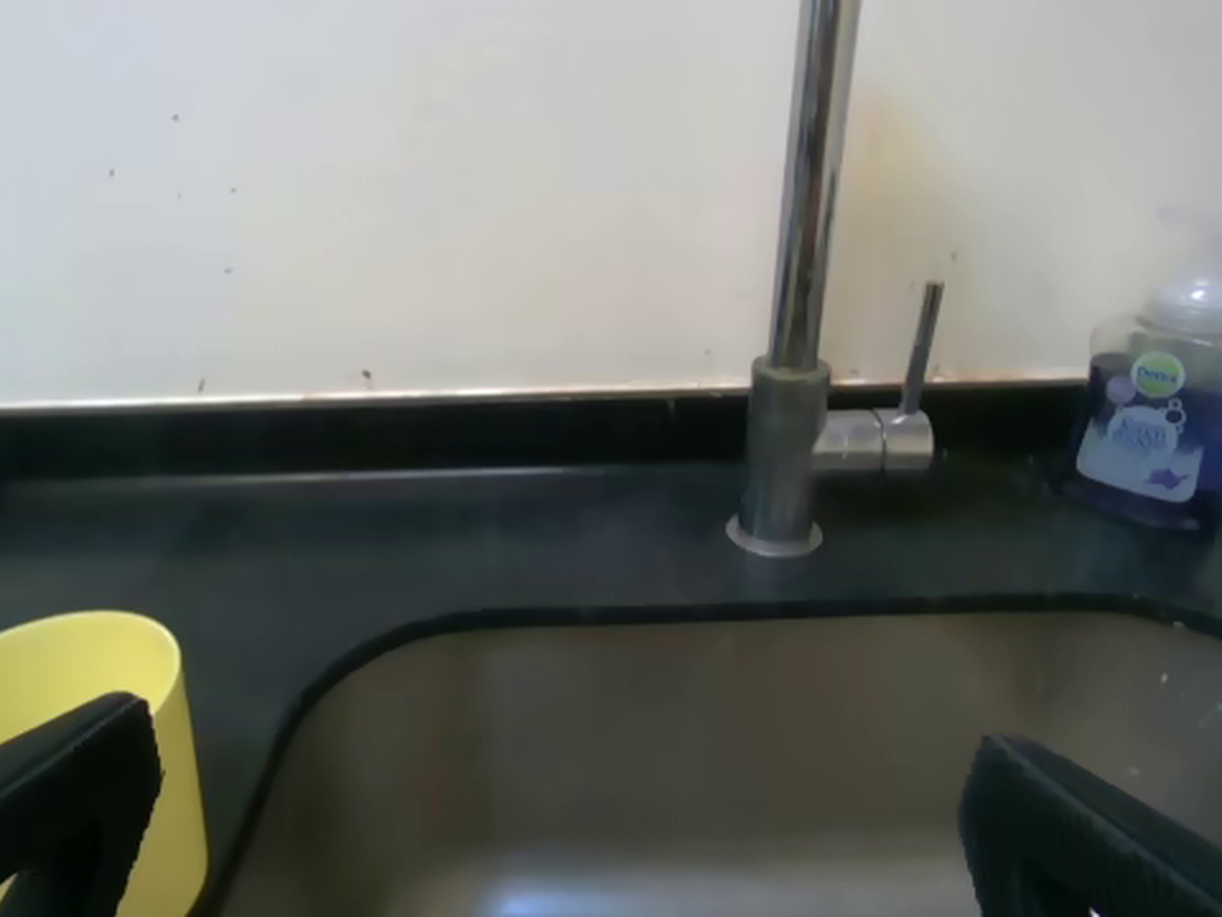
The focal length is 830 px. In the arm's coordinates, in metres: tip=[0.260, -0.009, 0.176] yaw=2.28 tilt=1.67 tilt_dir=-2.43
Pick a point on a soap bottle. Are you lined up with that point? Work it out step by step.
Soap bottle: pixel (1174, 396)
Where the gripper would land if it went straight down: below the picture
Error right in the picture ≈ 0.242 m
Error up in the picture ≈ 0.277 m
Picture right, in the arm's axes = (cos(yaw), sin(yaw)) = (cos(2.28), sin(2.28)) = (-0.651, 0.759)
Picture up, in the arm's axes = (-sin(yaw), cos(yaw)) = (-0.759, -0.651)
Move = error right × picture right + error up × picture up = 0.242 × (-0.651, 0.759) + 0.277 × (-0.759, -0.651) = (-0.368, 0.003) m
Goal = tip + move = (0.260, -0.009) + (-0.368, 0.003) = (-0.108, -0.006) m
Length of the move = √((-0.368)² + 0.003²) = 0.368 m
Lined up (within 0.02 m)? 0.368 ≥ 0.02, so no
